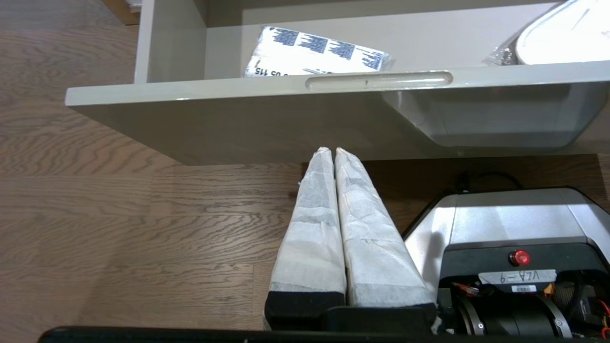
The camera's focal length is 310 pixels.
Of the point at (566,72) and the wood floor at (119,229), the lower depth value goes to the point at (566,72).
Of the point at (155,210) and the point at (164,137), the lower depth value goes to the point at (164,137).
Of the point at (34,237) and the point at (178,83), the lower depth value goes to the point at (178,83).
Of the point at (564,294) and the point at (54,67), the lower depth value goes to the point at (564,294).
